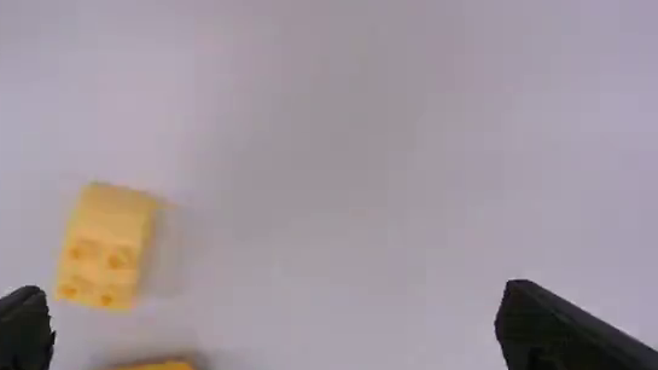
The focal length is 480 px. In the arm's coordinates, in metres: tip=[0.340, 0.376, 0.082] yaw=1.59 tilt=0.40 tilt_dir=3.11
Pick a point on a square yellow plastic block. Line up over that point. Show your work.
Square yellow plastic block: pixel (111, 219)
Spot straight below the gripper: (271, 201)
Offset right in the picture ≈ -0.065 m
Offset up in the picture ≈ -0.003 m
Picture right, in the arm's axes = (cos(yaw), sin(yaw)) = (cos(1.59), sin(1.59)) = (-0.019, 1.000)
Picture up, in the arm's axes = (-sin(yaw), cos(yaw)) = (-1.000, -0.019)
Move = offset right × picture right + offset up × picture up = -0.065 × (-0.019, 1.000) + (-0.003) × (-1.000, -0.019) = (0.004, -0.065) m
New position = tip + move = (0.340, 0.376) + (0.004, -0.065) = (0.344, 0.311) m
Distance to move = √(0.004² + (-0.065)²) = 0.065 m
Lined up before the move (within 0.02 m)? 0.065 ≥ 0.02, so no
